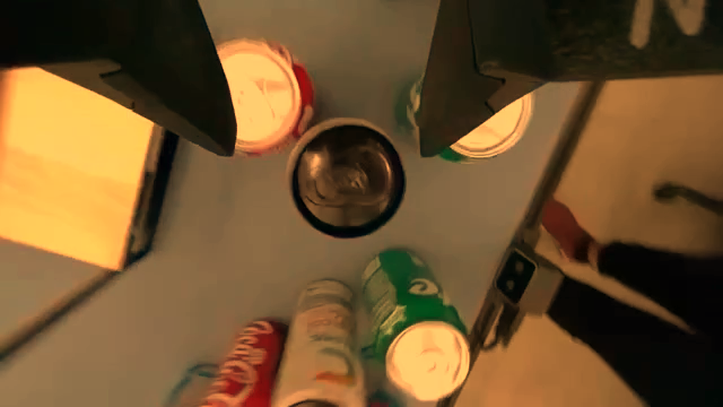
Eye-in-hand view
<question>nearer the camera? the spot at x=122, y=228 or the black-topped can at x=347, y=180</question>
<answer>The black-topped can at x=347, y=180</answer>
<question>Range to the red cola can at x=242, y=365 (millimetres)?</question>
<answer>About 281 millimeters</answer>
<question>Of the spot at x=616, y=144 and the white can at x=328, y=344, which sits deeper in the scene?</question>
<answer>The spot at x=616, y=144</answer>
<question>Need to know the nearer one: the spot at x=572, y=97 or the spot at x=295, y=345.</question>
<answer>The spot at x=295, y=345</answer>
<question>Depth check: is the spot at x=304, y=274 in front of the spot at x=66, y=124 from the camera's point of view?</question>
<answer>No</answer>
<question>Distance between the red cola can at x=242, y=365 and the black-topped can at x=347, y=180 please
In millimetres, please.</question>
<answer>About 196 millimeters</answer>
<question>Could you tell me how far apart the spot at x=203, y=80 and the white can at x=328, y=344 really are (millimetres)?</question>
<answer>About 200 millimeters</answer>
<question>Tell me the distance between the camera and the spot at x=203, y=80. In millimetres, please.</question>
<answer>About 86 millimeters</answer>
